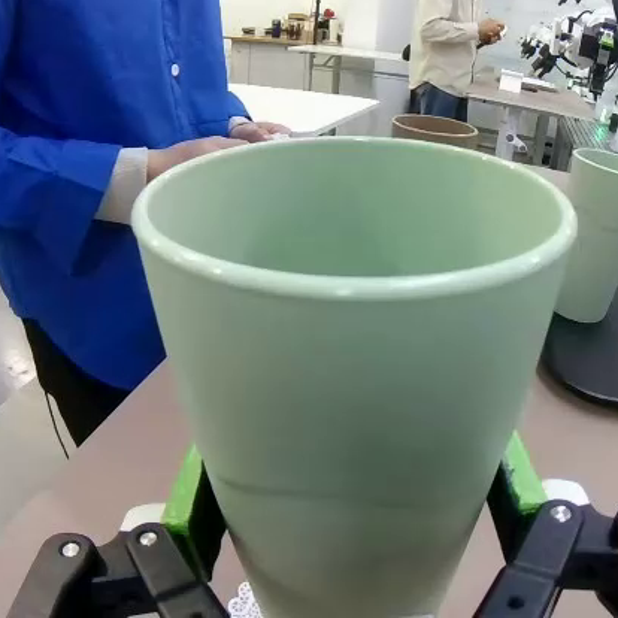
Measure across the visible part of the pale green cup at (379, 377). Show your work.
Actual size ≈ 5.8 cm
Opposite edges: (176, 377), (532, 377)
Size in pixels = 532 − 176 = 356 px
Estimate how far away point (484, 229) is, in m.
0.112
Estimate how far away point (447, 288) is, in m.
0.064
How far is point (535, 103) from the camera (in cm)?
221.7
